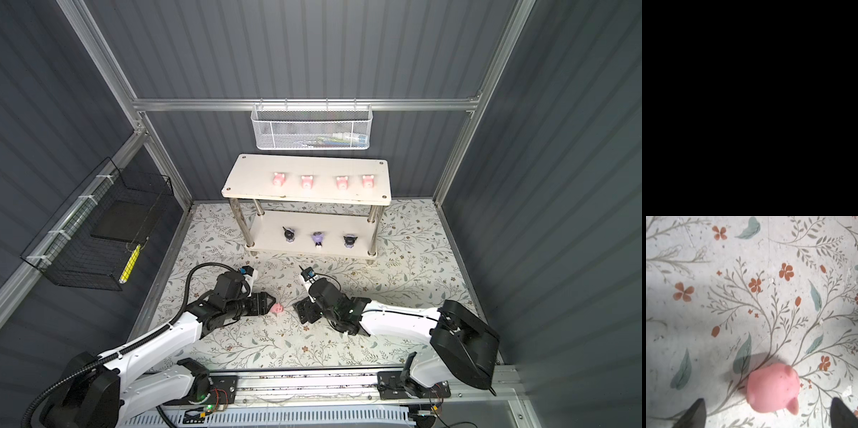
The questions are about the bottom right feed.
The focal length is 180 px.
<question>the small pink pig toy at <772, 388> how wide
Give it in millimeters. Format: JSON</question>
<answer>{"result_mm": 43}</answer>
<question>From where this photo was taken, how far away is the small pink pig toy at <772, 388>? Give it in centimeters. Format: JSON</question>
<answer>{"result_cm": 13}</answer>
